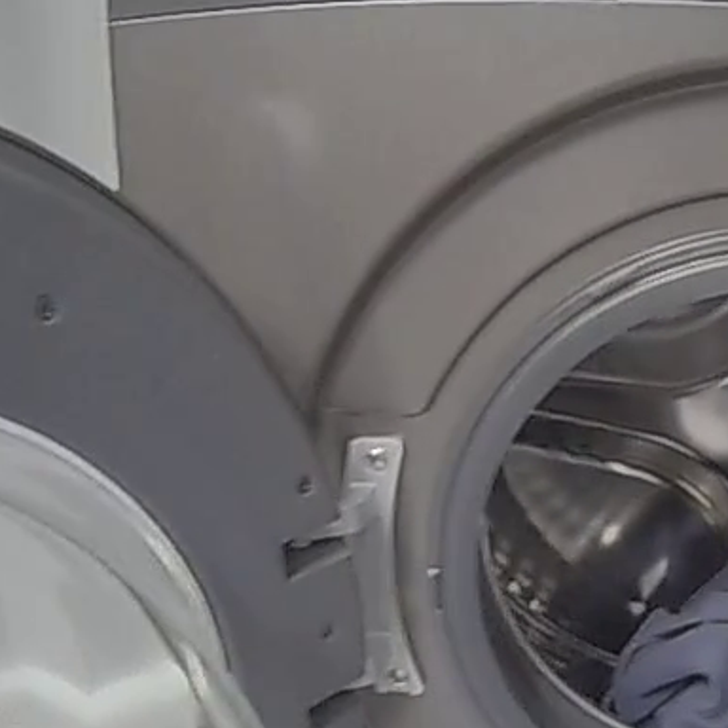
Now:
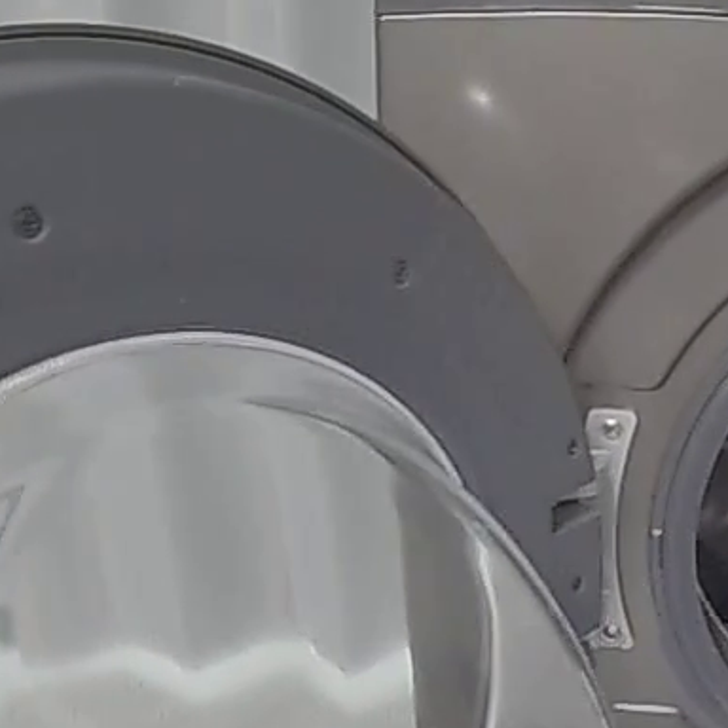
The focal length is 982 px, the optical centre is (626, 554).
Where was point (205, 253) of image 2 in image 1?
out of view
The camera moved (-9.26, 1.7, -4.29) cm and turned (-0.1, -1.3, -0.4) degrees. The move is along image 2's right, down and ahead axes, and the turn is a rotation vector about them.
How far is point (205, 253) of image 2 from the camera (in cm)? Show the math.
Match in image 1: out of view, so can't triangulate
Depth ≈ 25.1 cm
